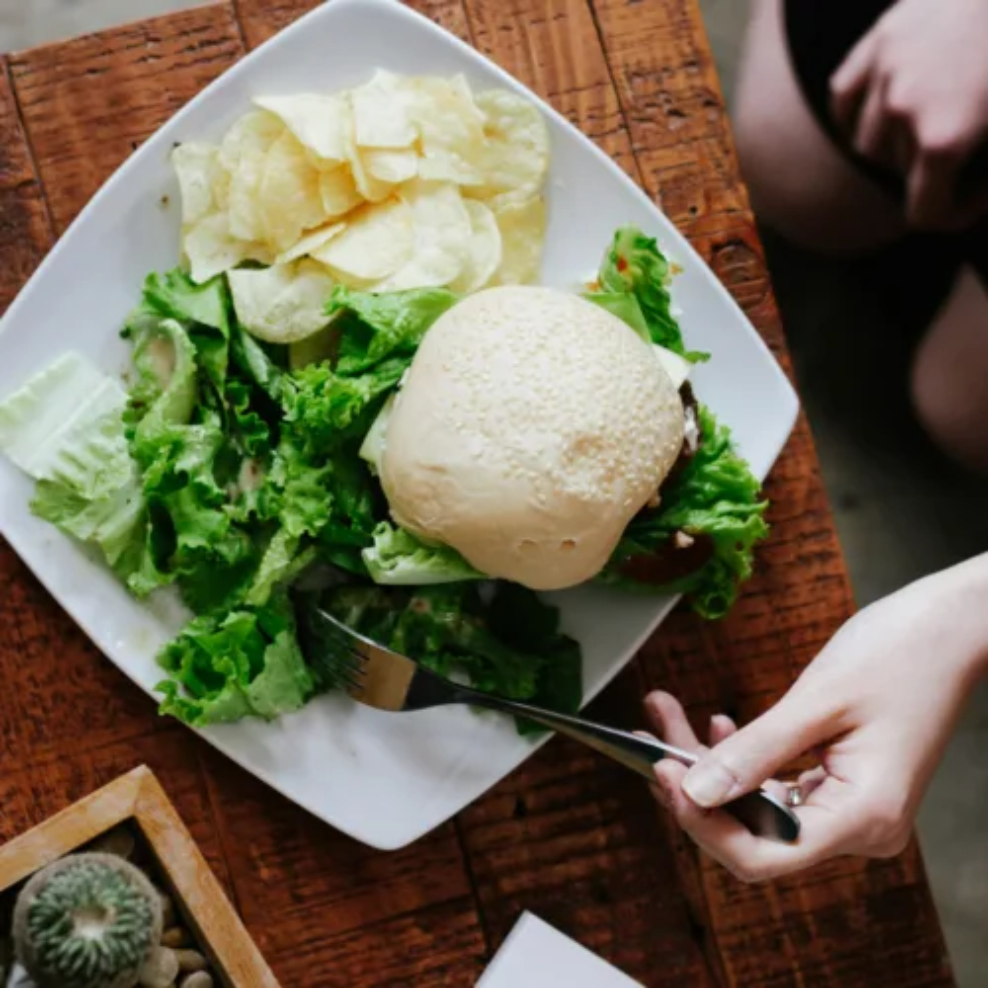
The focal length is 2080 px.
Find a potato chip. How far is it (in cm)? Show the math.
Pixel: (247, 170)
Edges: (242, 238), (253, 111)
Size in pixels = √((253 − 242)² + (238 − 111)²) = 127 px
Real size ≈ 4.5 cm
Depth = focal length × real size ÷ size in pixels = 2080 × 4.5 ÷ 127 = 73.7 cm
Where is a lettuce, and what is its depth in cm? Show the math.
Pixel: (469, 637)
Edges: (323, 599), (579, 666)
Size in pixels = √((579 − 323)² + (666 − 599)²) = 265 px
Real size ≈ 9.5 cm
Depth = focal length × real size ÷ size in pixels = 2080 × 9.5 ÷ 265 = 74.6 cm
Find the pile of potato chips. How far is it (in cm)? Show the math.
Pixel: (366, 198)
Edges: (184, 226), (548, 166)
Size in pixels = √((548 − 184)² + (226 − 166)²) = 369 px
Real size ≈ 12.9 cm
Depth = focal length × real size ÷ size in pixels = 2080 × 12.9 ÷ 369 = 72.7 cm
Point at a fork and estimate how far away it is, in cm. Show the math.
Pixel: (431, 688)
Edges: (301, 637), (799, 823)
Size in pixels = √((799 − 301)² + (823 − 637)²) = 532 px
Real size ≈ 18.5 cm
Depth = focal length × real size ÷ size in pixels = 2080 × 18.5 ÷ 532 = 72.3 cm
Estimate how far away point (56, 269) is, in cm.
73.3
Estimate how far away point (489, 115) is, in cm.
74.3
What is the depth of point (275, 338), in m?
0.723
